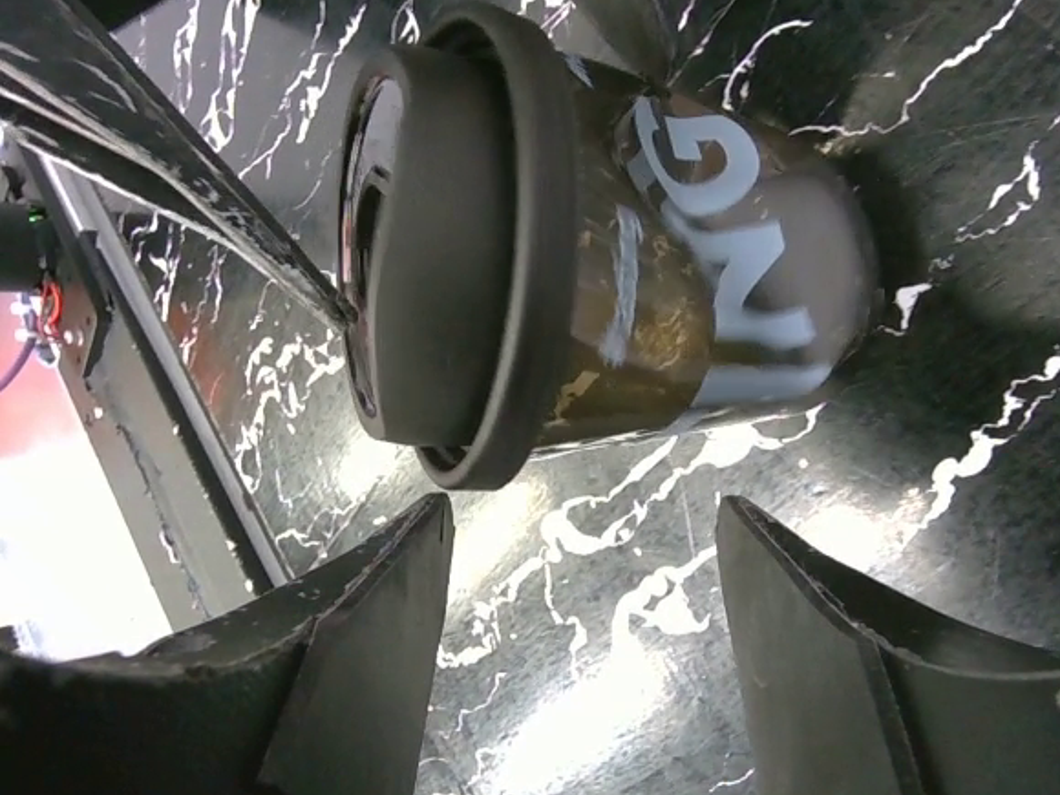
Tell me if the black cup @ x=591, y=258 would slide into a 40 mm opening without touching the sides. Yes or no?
No.
